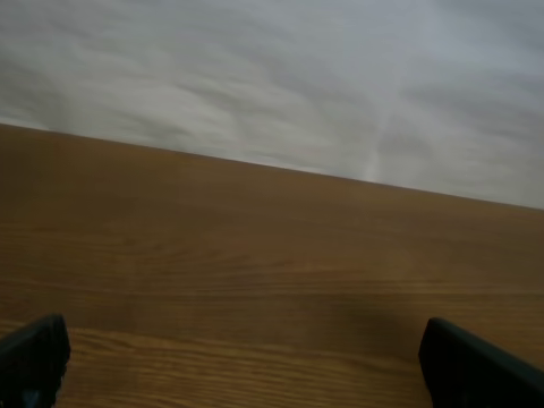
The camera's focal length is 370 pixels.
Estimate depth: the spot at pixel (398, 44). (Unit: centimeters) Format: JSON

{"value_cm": 57.5}

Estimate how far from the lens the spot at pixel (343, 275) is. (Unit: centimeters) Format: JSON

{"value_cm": 42.5}

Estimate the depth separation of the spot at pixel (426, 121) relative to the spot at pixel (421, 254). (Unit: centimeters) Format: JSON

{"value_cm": 13.9}

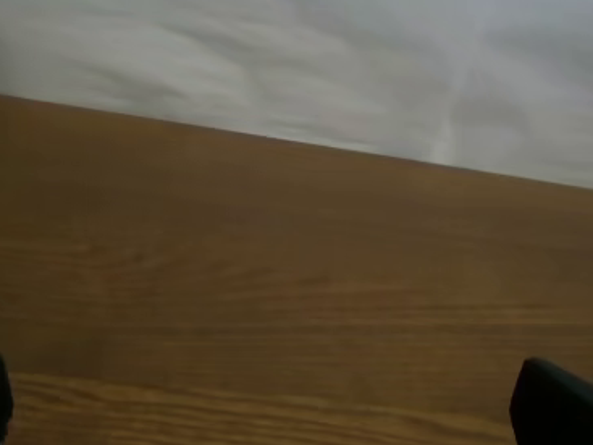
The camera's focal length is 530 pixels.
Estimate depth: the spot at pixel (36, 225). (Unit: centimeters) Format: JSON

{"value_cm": 40.0}

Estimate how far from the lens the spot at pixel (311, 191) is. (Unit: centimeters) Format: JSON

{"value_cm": 54.7}

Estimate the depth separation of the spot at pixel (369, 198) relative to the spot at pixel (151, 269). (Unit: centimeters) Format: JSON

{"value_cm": 17.5}

